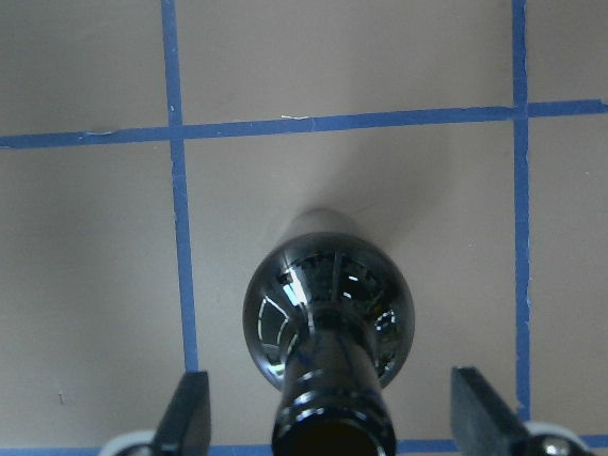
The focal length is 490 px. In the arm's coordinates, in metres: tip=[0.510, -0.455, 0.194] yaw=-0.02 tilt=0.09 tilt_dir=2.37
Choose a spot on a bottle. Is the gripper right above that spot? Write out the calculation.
Bottle: at (330, 319)
Going straight down, the gripper lands at: (328, 388)
Offset right in the picture ≈ 0.002 m
Offset up in the picture ≈ 0.018 m
Picture right, in the arm's axes = (cos(yaw), sin(yaw)) = (cos(-0.02), sin(-0.02)) = (1.000, -0.020)
Picture up, in the arm's axes = (-sin(yaw), cos(yaw)) = (0.020, 1.000)
Move = offset right × picture right + offset up × picture up = 0.002 × (1.000, -0.020) + 0.018 × (0.020, 1.000) = (0.002, 0.018) m
Goal = tip + move = (0.510, -0.455) + (0.002, 0.018) = (0.512, -0.437) m
Length of the move = √(0.002² + 0.018²) = 0.018 m
Lined up (within 0.02 m)? 0.018 < 0.02, so yes
